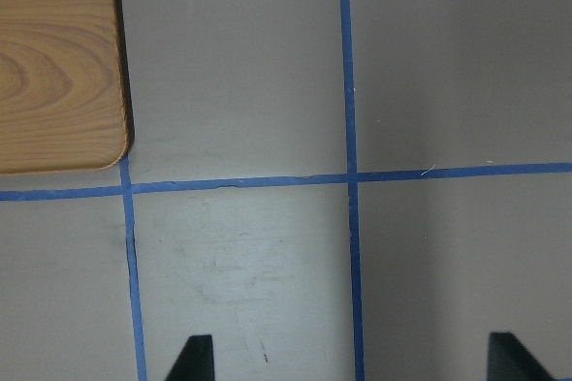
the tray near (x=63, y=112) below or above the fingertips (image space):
above
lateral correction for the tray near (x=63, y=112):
27.7 cm to the left
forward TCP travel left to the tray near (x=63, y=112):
32.6 cm
